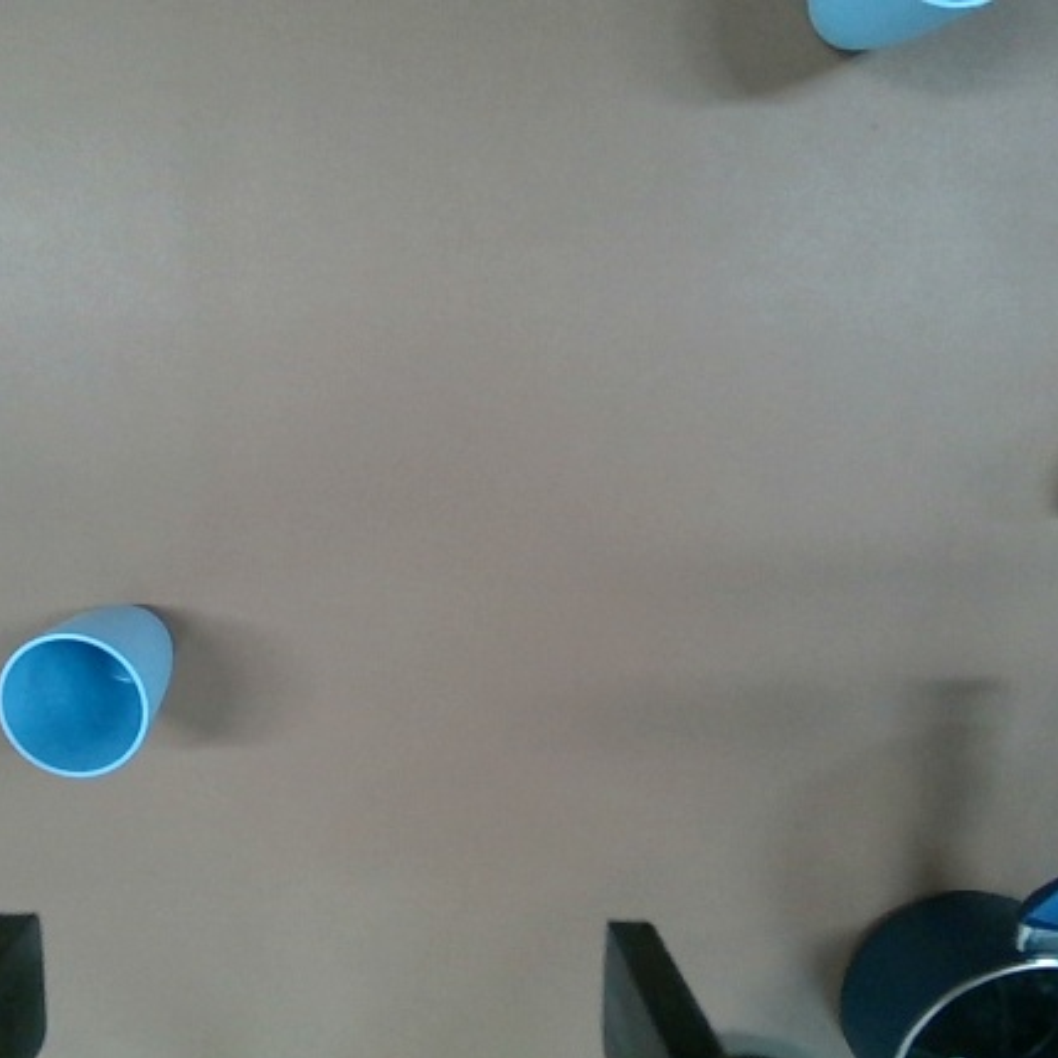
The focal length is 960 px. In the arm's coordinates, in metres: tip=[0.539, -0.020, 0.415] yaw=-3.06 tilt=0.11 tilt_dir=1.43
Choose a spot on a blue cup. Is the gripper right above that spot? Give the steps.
Blue cup: pixel (80, 691)
Where the gripper would land: (386, 542)
Offset right in the picture ≈ -0.178 m
Offset up in the picture ≈ -0.081 m
Picture right, in the arm's axes = (cos(yaw), sin(yaw)) = (cos(-3.06), sin(-3.06)) = (-0.997, -0.082)
Picture up, in the arm's axes = (-sin(yaw), cos(yaw)) = (0.082, -0.997)
Move = offset right × picture right + offset up × picture up = -0.178 × (-0.997, -0.082) + (-0.081) × (0.082, -0.997) = (0.171, 0.095) m
New position = tip + move = (0.539, -0.020) + (0.171, 0.095) = (0.710, 0.075) m
Length of the move = √(0.171² + 0.095²) = 0.196 m
Lined up (within 0.02 m)? 0.196 ≥ 0.02, so no
